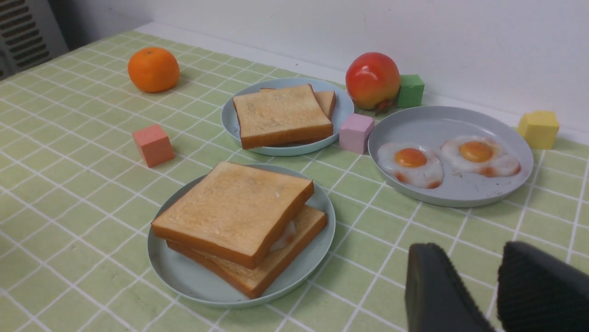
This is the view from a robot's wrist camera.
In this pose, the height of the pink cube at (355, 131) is 3.8 centimetres.
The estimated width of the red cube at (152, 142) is 3.9 centimetres.
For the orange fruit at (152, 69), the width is 7.8 centimetres.
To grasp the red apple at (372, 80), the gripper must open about 7.7 centimetres.
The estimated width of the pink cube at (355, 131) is 3.6 centimetres.
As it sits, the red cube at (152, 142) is 3.6 centimetres tall.
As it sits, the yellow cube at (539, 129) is 3.6 centimetres tall.
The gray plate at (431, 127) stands 2.0 centimetres high.
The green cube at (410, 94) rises 3.8 centimetres from the work surface.
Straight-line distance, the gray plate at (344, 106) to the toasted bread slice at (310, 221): 24.2 centimetres.
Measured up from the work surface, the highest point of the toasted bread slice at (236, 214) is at 5.1 centimetres.
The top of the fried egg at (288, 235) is 3.1 centimetres above the work surface.
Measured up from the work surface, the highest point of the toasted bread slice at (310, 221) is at 2.2 centimetres.
